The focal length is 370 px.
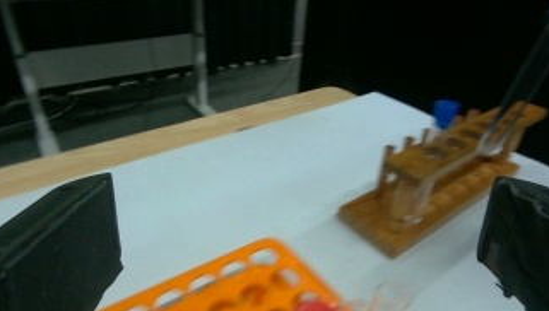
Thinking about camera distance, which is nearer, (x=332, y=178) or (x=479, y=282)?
(x=479, y=282)

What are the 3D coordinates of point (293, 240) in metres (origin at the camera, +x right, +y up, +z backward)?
(0.017, -0.077, -0.333)

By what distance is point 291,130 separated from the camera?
1.692ft

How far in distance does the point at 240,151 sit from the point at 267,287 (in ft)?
0.823

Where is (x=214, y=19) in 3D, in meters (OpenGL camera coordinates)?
(-0.367, 0.825, -2.292)

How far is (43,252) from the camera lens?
6.0 cm

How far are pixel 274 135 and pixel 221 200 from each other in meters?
0.154

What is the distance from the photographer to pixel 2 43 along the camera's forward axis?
1.749 meters

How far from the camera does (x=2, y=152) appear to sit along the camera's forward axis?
5.050ft

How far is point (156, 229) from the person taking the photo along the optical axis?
33.2 cm

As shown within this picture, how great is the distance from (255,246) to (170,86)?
83.83 inches

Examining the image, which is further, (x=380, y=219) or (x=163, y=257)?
(x=380, y=219)

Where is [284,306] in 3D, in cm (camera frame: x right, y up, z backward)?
(0.6, -9.0, -21.7)

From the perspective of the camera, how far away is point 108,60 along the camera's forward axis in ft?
5.429

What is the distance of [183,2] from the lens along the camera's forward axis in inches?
82.34

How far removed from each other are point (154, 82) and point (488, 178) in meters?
2.142

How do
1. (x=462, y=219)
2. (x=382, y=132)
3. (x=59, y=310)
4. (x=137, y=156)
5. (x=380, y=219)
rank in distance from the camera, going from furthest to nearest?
(x=382, y=132) → (x=137, y=156) → (x=462, y=219) → (x=380, y=219) → (x=59, y=310)

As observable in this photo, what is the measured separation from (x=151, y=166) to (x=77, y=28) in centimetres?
167.0

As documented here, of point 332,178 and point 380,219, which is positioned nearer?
point 380,219

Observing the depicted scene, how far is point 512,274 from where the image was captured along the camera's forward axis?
7.8cm

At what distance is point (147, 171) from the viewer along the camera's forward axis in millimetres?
408

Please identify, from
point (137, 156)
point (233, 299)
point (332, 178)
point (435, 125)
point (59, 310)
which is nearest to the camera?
point (59, 310)

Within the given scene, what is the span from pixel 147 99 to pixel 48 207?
2123 millimetres
